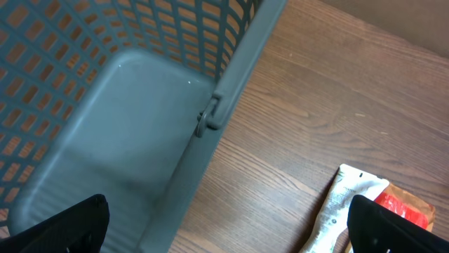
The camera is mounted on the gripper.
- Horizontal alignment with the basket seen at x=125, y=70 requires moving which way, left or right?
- left
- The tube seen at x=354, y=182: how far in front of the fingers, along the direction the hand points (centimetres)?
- 21.8 centimetres
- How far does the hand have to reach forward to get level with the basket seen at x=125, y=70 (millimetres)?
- 353 millimetres
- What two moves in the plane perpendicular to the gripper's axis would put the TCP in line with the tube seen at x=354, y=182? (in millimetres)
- right by 208 millimetres, then down by 167 millimetres
